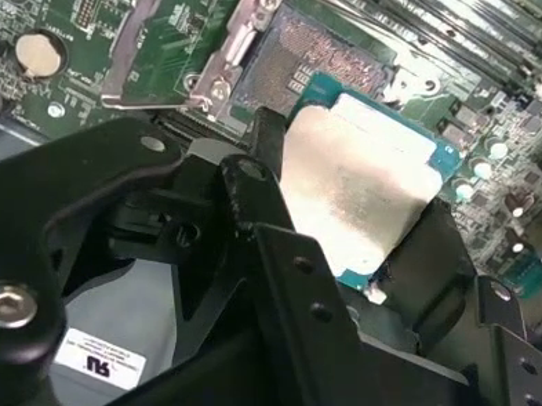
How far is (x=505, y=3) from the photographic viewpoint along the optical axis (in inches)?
8.96

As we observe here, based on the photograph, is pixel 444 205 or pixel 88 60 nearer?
pixel 444 205

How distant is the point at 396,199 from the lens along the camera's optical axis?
0.143 meters

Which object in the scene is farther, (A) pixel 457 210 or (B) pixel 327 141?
(A) pixel 457 210

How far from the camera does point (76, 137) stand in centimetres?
9.6

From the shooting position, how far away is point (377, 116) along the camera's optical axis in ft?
0.440

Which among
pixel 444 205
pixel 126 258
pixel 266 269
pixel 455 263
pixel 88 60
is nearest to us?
pixel 266 269

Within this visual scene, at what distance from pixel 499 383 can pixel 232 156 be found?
0.067 meters

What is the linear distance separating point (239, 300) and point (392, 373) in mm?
27

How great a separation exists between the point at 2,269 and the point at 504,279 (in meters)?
0.288

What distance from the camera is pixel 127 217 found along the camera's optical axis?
0.103 m

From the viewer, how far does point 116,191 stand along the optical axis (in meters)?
0.092

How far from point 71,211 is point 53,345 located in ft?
0.080

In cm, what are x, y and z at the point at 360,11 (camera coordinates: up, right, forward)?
(8.3, 3.9, 23.6)

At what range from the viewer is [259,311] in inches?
3.14

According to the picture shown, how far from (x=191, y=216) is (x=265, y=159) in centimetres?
2.7

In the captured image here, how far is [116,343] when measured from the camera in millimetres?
209

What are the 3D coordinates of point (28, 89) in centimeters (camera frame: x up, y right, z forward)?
(5.5, -11.6, 27.0)

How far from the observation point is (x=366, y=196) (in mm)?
144

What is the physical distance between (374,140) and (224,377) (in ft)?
0.269

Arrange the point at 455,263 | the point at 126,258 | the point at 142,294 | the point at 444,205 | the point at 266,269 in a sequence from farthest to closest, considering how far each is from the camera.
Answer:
the point at 142,294 > the point at 444,205 > the point at 455,263 > the point at 126,258 > the point at 266,269

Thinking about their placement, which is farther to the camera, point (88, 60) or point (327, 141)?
point (88, 60)

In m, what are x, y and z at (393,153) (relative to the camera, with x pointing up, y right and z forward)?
(0.012, 0.031, 0.137)
